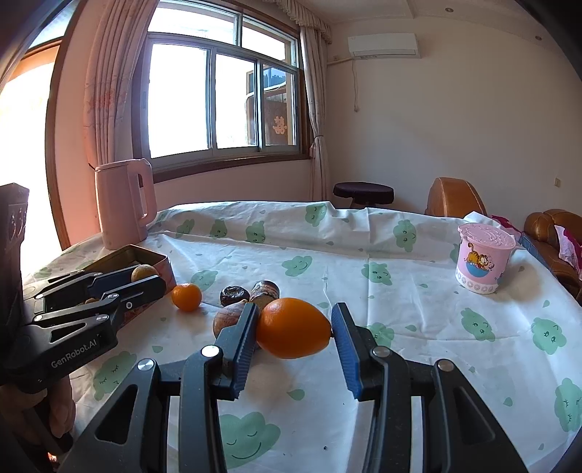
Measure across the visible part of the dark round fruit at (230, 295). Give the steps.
Real size ≈ 3.5 cm
Edges: (219, 298), (247, 291)
Size in the image = √((247 - 219)² + (298 - 291)²) = 29 px
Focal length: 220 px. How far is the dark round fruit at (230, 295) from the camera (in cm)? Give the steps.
Distance from the camera = focal length · real size / size in the image = 220 · 3.5 / 29 = 26.6 cm
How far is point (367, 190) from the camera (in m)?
1.935
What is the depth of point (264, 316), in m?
0.111
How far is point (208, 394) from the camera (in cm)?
5.6
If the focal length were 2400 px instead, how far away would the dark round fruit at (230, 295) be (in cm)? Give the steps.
Distance from the camera = focal length · real size / size in the image = 2400 · 3.5 / 29 = 289.7 cm
